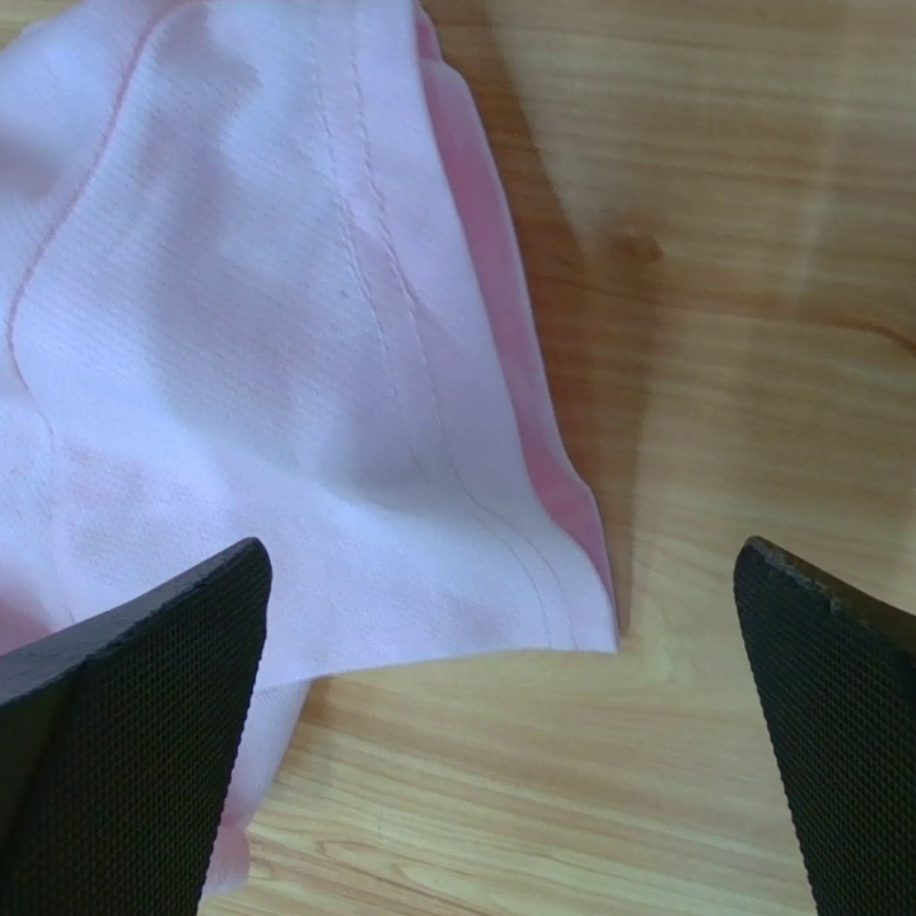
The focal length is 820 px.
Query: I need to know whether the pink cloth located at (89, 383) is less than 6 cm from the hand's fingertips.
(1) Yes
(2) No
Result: (2)
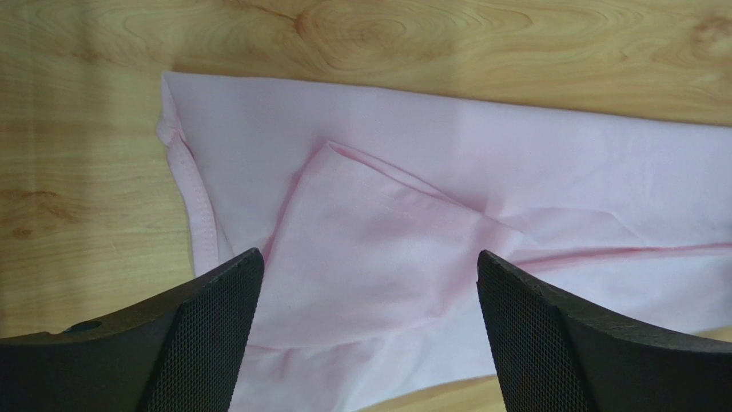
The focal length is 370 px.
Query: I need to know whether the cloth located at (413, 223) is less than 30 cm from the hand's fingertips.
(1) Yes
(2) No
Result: (1)
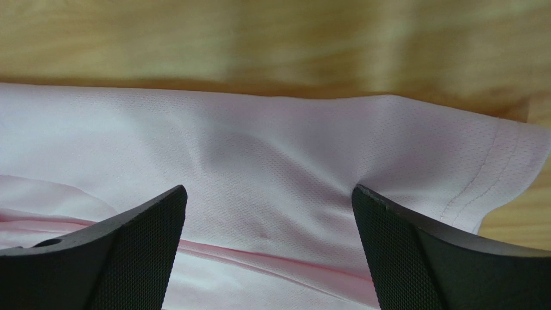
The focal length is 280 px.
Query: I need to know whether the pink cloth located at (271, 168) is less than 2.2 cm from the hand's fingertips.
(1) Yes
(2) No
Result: (1)
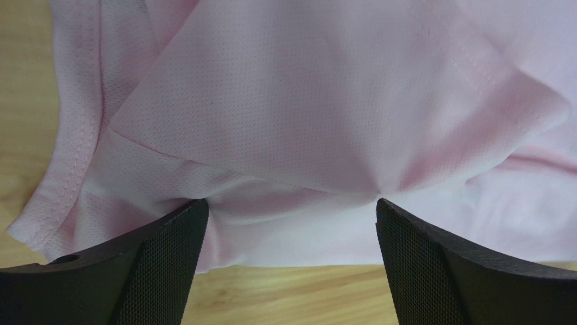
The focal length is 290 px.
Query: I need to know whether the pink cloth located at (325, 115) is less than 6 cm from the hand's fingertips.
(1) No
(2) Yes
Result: (2)
